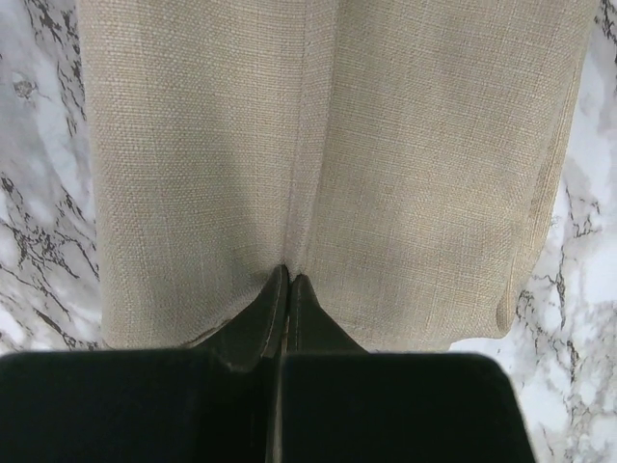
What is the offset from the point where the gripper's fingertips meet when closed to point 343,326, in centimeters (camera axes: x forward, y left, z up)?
(1.2, -2.0, -2.0)

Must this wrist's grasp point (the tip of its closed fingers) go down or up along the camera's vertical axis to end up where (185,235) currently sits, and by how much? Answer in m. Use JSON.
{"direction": "up", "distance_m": 0.019}

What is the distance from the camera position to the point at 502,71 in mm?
135

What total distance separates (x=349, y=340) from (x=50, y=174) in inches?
4.61

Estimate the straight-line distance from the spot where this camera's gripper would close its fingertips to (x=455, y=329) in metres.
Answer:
0.07

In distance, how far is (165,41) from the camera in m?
0.10

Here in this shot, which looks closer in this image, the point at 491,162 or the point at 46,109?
the point at 46,109

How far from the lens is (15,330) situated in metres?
0.15

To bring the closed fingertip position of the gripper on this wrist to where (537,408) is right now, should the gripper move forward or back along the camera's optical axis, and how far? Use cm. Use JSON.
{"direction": "forward", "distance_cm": 6.1}

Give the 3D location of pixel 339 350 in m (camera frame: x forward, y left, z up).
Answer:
(0.075, -0.006, -0.023)

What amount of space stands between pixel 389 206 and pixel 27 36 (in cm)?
13.2

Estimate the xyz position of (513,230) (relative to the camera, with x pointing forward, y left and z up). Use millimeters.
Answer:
(151, -81, 2)

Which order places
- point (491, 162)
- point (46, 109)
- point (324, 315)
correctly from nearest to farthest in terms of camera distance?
point (324, 315)
point (46, 109)
point (491, 162)

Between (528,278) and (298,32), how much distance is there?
0.456 feet

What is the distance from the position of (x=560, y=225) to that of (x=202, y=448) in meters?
0.18

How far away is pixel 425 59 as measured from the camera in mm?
133

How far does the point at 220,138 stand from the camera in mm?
120

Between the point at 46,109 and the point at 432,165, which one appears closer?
the point at 46,109

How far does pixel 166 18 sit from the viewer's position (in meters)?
0.10

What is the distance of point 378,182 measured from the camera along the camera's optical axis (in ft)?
0.48

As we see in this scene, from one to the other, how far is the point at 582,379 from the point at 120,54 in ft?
0.86

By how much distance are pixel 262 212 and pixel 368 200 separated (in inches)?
1.65

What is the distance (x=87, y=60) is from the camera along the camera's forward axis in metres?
0.10

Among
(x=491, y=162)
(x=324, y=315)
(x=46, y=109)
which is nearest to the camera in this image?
(x=324, y=315)

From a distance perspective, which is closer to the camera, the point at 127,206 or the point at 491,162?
the point at 127,206

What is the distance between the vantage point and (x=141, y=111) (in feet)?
0.35

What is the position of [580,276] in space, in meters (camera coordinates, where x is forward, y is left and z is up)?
(0.182, -0.132, -0.020)
